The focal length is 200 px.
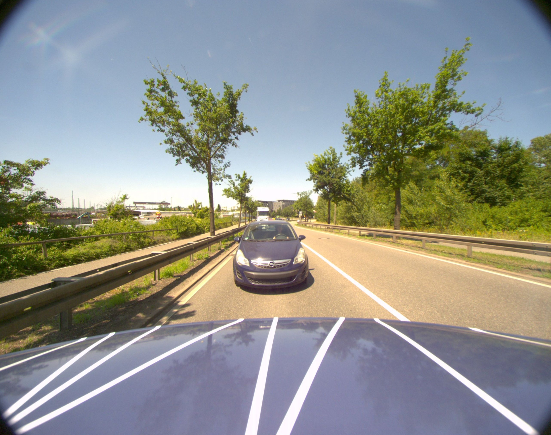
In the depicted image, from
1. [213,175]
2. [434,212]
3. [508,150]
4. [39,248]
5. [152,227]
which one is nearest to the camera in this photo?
[39,248]

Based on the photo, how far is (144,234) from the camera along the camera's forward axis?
385 inches

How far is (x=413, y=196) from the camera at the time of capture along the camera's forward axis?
66.6 ft

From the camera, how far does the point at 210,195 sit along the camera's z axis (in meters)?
11.1

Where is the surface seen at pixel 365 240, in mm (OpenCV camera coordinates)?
(5796, 1471, 12624)

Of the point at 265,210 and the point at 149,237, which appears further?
the point at 265,210

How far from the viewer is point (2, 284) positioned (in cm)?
461

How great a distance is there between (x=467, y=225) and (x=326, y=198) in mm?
11753

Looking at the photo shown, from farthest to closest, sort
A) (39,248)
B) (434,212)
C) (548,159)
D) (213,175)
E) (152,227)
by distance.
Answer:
(548,159) → (434,212) → (152,227) → (213,175) → (39,248)

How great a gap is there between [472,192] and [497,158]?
4566 mm

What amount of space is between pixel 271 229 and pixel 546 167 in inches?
1782

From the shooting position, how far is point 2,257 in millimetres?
5256

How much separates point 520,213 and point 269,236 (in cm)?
2273

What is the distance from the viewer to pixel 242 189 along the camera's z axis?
22.6 metres

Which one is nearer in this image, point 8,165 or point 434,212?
point 8,165

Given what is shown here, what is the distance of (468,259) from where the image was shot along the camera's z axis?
662 cm

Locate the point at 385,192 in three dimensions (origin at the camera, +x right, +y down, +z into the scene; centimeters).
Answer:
(1826, -416, 3267)

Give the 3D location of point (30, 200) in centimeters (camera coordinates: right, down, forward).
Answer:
(-847, -59, 680)

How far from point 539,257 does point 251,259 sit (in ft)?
22.0

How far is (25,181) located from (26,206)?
3.02ft

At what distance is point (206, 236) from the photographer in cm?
1705

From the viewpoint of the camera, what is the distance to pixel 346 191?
22.0 m

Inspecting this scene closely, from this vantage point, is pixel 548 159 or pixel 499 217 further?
pixel 548 159
